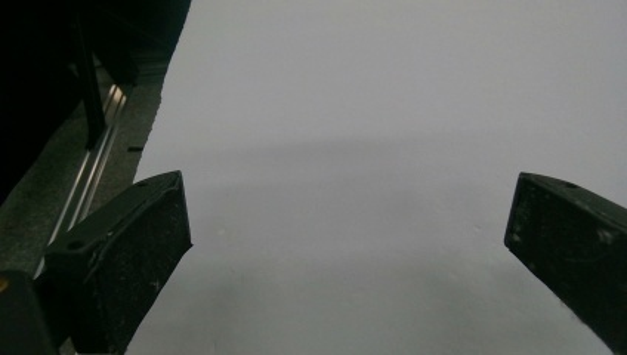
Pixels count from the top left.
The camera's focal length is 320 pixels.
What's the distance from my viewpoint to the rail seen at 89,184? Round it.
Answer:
14 in
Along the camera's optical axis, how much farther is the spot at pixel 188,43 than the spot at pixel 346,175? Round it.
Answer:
3 in
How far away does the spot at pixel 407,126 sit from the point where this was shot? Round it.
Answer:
6 in
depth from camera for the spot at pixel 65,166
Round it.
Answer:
14 in
